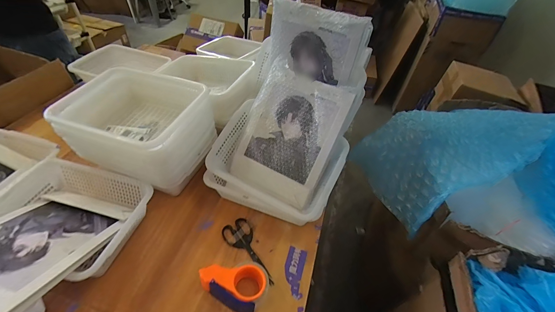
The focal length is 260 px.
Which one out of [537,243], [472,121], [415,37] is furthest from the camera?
[415,37]

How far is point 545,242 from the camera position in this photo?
0.705 m

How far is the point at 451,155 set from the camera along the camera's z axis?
2.608ft

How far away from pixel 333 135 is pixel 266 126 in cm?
19.9

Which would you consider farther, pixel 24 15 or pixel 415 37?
pixel 415 37

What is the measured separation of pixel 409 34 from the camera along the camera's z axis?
2.357 meters

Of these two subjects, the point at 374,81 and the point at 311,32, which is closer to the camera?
the point at 311,32

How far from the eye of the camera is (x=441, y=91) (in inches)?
52.59

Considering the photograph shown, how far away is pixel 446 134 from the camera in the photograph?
82.0cm

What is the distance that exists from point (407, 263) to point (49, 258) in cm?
102.1

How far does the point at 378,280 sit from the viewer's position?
148.8cm

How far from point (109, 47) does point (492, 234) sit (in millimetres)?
1636

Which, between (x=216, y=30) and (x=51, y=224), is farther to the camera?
(x=216, y=30)

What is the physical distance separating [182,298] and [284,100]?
1.864 feet

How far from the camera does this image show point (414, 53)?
2.251 metres

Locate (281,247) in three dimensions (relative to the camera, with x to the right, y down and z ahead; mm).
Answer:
(11, 252, 717)

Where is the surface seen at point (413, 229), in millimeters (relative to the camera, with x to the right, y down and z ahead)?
(389, 212, 748)

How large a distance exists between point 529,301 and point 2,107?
1.650 meters

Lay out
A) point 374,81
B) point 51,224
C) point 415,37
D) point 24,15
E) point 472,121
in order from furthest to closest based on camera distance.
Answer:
1. point 374,81
2. point 415,37
3. point 24,15
4. point 472,121
5. point 51,224

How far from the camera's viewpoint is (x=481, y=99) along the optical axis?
1.110 meters

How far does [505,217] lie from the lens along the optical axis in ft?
2.483

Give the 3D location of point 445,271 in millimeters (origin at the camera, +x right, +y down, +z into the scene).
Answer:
(439, 302, 686)

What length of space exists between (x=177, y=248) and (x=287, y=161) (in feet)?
1.243
